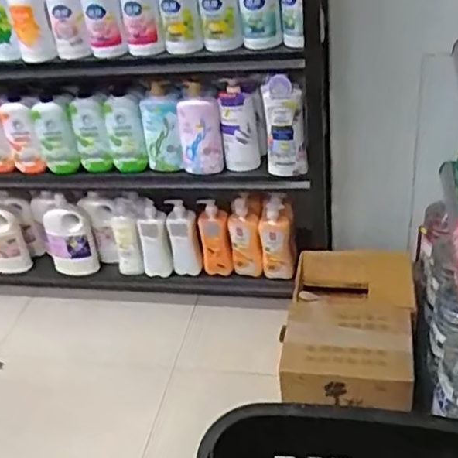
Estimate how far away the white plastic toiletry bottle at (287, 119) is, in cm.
146.0
